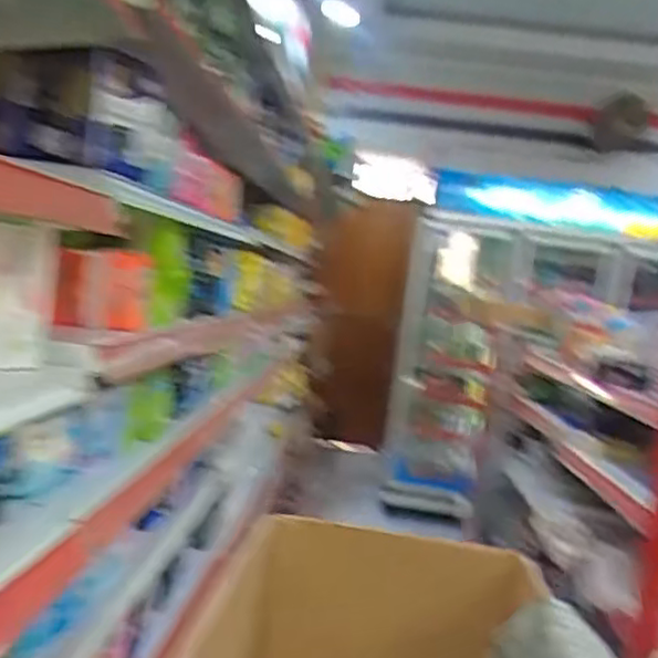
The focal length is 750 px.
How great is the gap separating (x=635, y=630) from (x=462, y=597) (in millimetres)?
750

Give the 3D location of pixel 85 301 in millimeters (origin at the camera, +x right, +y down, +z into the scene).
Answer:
(-285, -32, 869)

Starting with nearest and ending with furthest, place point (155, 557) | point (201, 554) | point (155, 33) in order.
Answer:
point (155, 33)
point (155, 557)
point (201, 554)

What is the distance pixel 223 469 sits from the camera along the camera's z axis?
65.69 inches

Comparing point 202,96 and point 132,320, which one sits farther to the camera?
point 202,96

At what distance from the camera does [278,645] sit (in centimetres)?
69.0

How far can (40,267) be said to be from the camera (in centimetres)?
72.3

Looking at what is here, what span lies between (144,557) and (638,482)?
1242mm

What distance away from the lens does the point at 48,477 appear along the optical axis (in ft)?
2.681

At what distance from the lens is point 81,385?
724mm

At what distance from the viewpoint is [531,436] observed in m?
2.420

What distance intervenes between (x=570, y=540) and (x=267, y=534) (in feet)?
4.468

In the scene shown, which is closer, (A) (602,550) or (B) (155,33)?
(B) (155,33)

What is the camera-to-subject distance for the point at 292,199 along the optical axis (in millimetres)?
2259

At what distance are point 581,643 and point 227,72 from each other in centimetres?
95.7

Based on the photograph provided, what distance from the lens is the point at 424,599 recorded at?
2.313ft

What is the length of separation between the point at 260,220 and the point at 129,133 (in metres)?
1.347

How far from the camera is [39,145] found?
76.3 centimetres

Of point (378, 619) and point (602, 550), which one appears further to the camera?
point (602, 550)

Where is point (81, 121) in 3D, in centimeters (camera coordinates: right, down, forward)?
(-25.4, -21.3, 76.5)

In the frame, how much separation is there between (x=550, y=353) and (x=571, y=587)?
109.0 cm

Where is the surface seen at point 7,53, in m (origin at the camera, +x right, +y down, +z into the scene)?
(-0.309, -0.264, 0.717)

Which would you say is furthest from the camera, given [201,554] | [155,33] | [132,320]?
[201,554]
